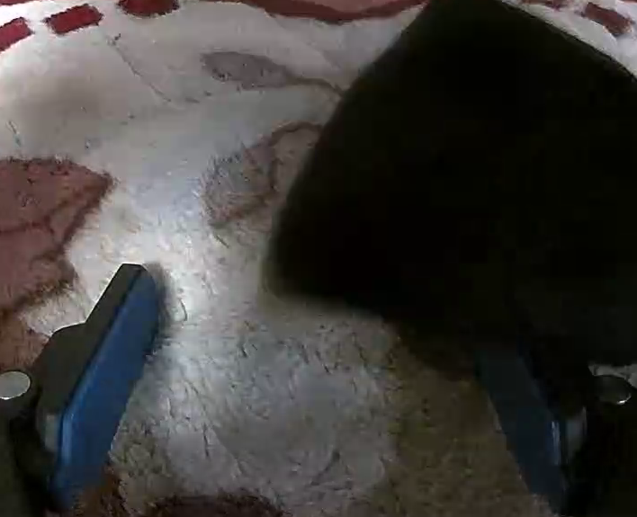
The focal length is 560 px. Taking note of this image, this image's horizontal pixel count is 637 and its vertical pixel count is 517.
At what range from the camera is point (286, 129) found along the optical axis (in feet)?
0.488

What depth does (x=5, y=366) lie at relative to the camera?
0.351 feet

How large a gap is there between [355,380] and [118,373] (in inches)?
1.79

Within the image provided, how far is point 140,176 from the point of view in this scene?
13.8cm

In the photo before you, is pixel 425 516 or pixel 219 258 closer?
pixel 425 516

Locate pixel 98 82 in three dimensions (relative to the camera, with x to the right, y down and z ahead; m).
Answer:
(-0.071, -0.054, 0.161)

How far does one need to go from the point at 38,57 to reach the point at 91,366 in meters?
0.138

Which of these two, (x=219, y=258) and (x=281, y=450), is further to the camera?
(x=219, y=258)

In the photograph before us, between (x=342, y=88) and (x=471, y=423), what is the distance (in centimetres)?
10.3

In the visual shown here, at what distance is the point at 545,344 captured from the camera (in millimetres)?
89

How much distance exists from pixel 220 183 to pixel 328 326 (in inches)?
1.87

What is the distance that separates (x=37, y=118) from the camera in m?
0.150

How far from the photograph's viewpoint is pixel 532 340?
8.9 cm

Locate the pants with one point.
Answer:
(458, 178)

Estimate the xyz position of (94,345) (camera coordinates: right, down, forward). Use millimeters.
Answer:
(-38, 16, 88)

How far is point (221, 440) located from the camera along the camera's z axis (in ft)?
0.334

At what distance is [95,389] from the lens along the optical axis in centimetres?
8.3

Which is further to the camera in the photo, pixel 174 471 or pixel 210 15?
pixel 210 15
